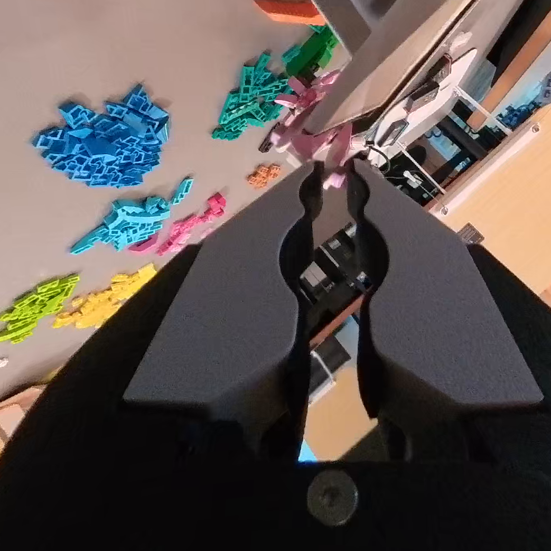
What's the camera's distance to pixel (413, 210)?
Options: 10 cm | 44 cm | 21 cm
10 cm
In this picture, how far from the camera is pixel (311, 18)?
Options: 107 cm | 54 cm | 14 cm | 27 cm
27 cm
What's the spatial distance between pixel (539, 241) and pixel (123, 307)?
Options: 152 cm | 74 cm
74 cm
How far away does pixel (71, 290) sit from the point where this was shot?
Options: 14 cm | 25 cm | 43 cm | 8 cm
43 cm
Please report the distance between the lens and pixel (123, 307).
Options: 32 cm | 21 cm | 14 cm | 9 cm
9 cm
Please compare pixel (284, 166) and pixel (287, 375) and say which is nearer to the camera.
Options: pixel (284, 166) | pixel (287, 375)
pixel (287, 375)
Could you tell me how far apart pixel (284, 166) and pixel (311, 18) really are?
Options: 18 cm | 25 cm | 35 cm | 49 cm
25 cm
